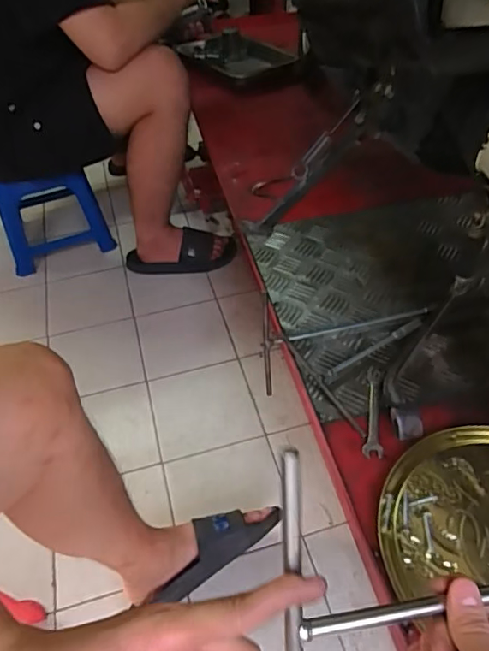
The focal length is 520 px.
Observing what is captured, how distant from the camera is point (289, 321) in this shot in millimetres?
736

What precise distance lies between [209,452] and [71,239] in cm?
74.6

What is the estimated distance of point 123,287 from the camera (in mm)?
1303

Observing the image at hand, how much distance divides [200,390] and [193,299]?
0.906 feet

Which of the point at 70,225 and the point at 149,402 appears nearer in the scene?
the point at 149,402

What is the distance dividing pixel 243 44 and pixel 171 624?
5.170 feet

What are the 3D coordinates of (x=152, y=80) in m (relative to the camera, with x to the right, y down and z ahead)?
(-0.177, -0.469, 0.995)

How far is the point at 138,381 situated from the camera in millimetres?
1088

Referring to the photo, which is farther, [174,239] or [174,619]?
[174,239]

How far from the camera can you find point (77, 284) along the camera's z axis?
1329 mm

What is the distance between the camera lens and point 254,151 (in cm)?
111.0

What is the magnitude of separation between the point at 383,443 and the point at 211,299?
737 millimetres

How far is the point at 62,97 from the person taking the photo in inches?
41.04

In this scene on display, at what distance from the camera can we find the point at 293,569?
256mm

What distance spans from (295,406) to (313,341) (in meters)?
0.374

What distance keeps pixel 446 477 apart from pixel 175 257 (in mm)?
926

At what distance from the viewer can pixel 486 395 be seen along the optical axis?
64.9cm

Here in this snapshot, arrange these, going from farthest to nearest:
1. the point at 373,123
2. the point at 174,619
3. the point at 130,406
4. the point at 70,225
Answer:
the point at 70,225 → the point at 130,406 → the point at 373,123 → the point at 174,619

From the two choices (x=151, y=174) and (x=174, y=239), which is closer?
(x=151, y=174)

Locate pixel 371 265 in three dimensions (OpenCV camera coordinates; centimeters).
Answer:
(19.9, -9.4, 81.5)

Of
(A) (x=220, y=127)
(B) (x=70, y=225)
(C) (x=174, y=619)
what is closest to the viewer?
(C) (x=174, y=619)

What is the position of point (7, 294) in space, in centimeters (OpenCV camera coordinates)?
(-60.1, -7.8, 131.5)

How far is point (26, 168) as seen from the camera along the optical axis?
1.167 meters
